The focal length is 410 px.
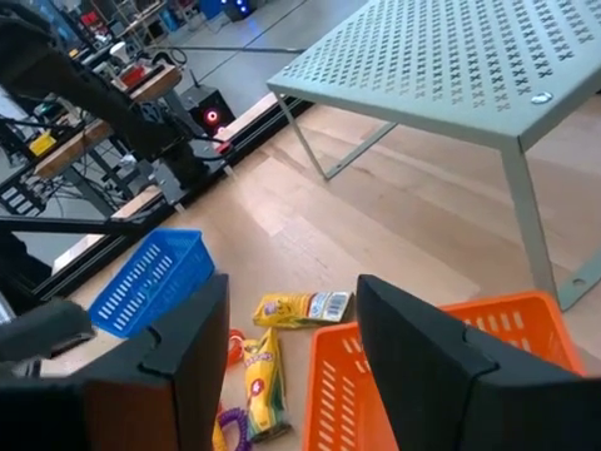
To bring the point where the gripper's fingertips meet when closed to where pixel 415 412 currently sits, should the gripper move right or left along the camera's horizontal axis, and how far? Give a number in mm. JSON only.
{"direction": "right", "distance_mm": 22}

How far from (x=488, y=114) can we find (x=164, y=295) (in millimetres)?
364

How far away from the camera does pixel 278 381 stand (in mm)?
346

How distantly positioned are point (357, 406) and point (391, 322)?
0.806 ft

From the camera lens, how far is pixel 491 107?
240mm

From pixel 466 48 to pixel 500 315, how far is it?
7.35 inches

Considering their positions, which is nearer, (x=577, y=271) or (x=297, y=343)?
(x=577, y=271)

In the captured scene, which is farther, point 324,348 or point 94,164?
point 94,164

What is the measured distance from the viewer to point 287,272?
0.455m

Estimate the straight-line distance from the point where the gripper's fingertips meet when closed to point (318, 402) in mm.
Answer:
191

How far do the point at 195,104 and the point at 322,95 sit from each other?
217.1cm

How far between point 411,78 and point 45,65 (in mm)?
394

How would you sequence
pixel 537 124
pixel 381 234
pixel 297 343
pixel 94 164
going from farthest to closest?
pixel 94 164
pixel 381 234
pixel 297 343
pixel 537 124

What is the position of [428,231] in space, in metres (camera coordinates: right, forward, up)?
(0.122, 0.404, -0.005)

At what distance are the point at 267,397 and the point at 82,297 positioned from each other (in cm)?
45.8

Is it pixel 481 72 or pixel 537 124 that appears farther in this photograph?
pixel 481 72

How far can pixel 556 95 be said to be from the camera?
8.71 inches

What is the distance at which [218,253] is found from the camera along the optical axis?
0.544 metres

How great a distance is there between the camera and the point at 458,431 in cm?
6.6

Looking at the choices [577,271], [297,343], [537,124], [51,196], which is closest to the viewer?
[537,124]

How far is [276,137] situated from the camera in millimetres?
721

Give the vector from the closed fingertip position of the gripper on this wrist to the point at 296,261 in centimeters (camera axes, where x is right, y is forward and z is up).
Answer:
(-0.6, 35.2, -2.2)

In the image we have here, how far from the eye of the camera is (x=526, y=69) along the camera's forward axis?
250mm

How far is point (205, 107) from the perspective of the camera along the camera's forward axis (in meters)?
2.386

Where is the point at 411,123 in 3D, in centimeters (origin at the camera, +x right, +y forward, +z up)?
(7.4, 28.1, 6.9)

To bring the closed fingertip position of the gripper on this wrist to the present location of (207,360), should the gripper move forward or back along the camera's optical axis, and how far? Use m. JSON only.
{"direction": "back", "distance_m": 0.033}

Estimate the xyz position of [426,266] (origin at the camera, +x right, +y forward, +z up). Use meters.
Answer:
(0.111, 0.375, -0.036)
